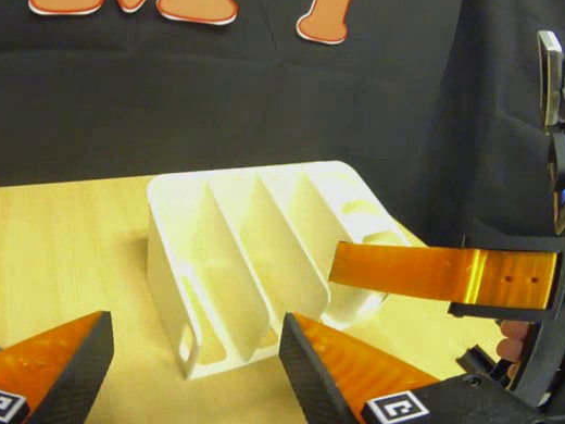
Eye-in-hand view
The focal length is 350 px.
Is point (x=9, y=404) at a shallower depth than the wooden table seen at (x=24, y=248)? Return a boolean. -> true
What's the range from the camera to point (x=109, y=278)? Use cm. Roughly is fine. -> roughly 49 centimetres
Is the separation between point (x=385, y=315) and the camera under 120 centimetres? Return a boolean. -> true
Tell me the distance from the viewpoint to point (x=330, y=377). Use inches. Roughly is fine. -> roughly 4 inches
